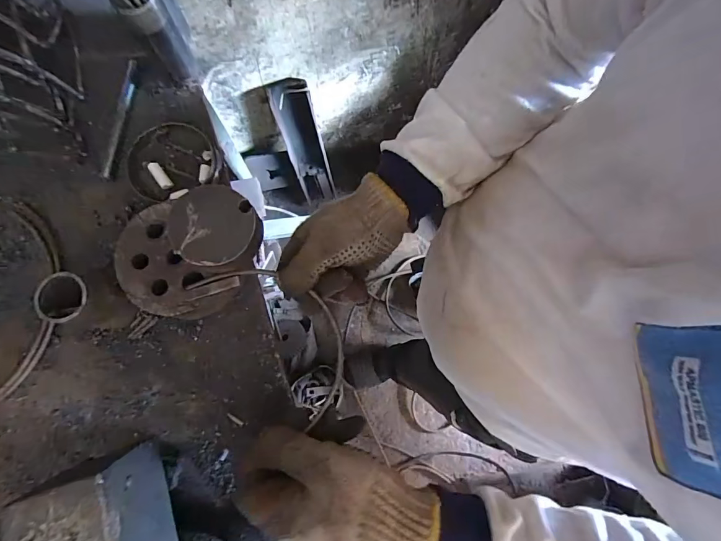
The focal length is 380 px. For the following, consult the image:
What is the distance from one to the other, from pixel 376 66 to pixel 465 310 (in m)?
0.910

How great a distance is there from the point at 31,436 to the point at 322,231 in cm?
33.8

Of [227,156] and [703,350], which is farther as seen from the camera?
[227,156]

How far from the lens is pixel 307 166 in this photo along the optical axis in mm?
1179

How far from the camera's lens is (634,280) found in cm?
18.1

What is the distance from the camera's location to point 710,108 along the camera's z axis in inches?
5.97

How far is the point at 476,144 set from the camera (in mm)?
326

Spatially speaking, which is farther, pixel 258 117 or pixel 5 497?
pixel 258 117

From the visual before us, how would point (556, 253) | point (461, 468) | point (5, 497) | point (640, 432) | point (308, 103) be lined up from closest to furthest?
point (640, 432)
point (556, 253)
point (5, 497)
point (308, 103)
point (461, 468)

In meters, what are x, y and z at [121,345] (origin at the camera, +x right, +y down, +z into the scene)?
(-0.234, 0.074, 0.376)

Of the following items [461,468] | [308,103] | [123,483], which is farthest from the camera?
[461,468]

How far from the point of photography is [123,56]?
444 millimetres

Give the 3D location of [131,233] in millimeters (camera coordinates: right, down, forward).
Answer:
(-214, -34, 358)

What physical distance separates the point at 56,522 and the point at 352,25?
95.7 cm

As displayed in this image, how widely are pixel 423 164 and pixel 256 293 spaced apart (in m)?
0.202

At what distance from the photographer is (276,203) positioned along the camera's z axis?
1362mm

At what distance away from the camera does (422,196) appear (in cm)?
34.8

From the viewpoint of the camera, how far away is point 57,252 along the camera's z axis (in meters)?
0.398

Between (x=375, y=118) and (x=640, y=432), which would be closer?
(x=640, y=432)

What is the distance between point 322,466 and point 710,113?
278 mm

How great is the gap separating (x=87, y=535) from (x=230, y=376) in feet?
0.528

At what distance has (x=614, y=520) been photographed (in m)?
0.274

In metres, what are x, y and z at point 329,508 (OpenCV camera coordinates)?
(-0.020, 0.152, 0.246)
